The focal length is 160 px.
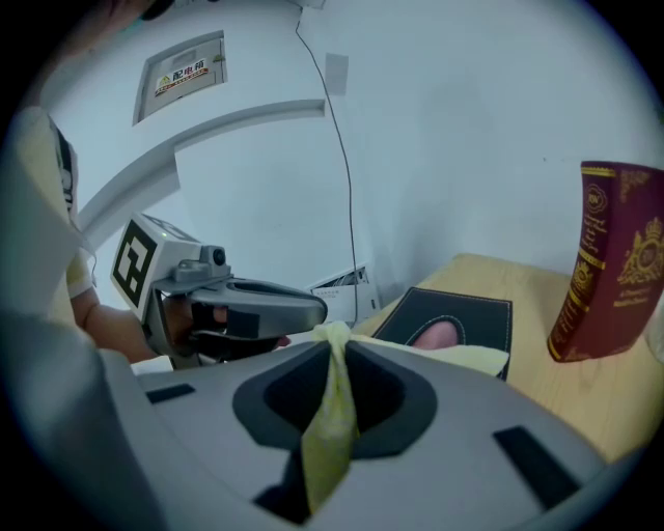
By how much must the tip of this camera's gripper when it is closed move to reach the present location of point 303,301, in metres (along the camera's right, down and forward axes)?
(-0.021, -0.023, 0.017)

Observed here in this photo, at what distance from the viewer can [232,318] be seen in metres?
0.095

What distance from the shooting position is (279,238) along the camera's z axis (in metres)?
0.607

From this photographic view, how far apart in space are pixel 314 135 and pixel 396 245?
61.3cm

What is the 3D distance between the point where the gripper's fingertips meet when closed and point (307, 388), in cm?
3.8

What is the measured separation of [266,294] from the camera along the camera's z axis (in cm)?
12.1

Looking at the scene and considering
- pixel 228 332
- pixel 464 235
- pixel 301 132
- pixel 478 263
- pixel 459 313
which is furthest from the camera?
pixel 301 132

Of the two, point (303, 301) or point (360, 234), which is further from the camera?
point (360, 234)

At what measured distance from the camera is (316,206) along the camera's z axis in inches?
25.12

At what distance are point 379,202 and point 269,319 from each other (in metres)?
0.696

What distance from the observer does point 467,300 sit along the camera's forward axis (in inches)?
5.37

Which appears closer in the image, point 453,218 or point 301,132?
point 453,218

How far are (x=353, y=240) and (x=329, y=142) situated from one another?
0.462 m

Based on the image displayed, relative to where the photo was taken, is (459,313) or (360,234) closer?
(459,313)

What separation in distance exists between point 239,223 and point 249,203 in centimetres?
8.6

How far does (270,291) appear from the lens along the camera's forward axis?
0.152 metres

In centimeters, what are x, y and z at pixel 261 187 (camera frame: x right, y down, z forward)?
(-29.6, -30.2, 54.2)

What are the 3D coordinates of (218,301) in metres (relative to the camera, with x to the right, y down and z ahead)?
(-0.083, 0.026, 0.092)

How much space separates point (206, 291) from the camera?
0.324 feet

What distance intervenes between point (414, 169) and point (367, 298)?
500 millimetres

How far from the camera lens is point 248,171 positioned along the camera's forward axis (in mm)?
508

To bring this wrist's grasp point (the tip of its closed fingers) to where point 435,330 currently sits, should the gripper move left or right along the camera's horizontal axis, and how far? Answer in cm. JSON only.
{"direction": "right", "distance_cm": 9.9}

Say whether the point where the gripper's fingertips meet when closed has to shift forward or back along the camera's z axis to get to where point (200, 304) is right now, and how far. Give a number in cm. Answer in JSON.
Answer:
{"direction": "back", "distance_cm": 1.8}

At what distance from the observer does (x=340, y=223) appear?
69.1 centimetres

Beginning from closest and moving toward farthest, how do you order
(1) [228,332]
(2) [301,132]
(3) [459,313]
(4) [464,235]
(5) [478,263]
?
(1) [228,332] < (3) [459,313] < (5) [478,263] < (4) [464,235] < (2) [301,132]

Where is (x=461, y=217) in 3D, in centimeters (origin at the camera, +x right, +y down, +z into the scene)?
(34.6, -13.2, 36.3)

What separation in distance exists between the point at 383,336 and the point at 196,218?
2.349 feet
